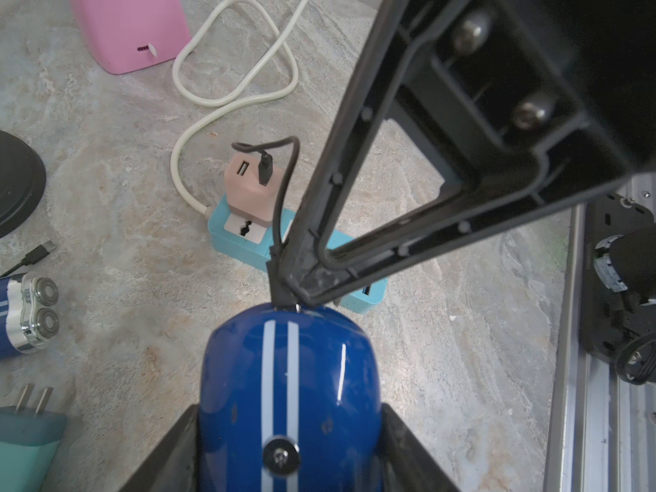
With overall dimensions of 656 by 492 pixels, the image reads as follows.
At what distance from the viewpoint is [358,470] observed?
72 millimetres

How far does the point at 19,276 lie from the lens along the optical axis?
0.546 feet

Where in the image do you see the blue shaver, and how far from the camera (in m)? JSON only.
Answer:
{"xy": [290, 383], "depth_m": 0.071}

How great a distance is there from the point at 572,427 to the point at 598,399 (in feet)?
0.133

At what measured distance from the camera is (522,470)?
0.233 metres

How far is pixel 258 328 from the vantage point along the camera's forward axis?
77 millimetres

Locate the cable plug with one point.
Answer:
(279, 294)

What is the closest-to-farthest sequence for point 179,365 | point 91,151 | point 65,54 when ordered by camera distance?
point 179,365 → point 91,151 → point 65,54

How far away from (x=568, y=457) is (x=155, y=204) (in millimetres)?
403

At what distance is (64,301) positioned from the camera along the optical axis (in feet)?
0.611

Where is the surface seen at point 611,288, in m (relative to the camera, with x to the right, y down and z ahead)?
(0.279, 0.040, 0.315)

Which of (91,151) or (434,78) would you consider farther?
(91,151)

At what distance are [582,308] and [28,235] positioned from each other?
514 mm

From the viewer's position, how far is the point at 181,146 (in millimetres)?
263

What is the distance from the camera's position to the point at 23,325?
15.8cm

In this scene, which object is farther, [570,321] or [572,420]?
[570,321]

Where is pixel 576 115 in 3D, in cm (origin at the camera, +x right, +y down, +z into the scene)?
(4.7, -2.3, 6.1)

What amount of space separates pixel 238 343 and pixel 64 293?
8.38 inches

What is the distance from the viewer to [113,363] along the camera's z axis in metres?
0.180
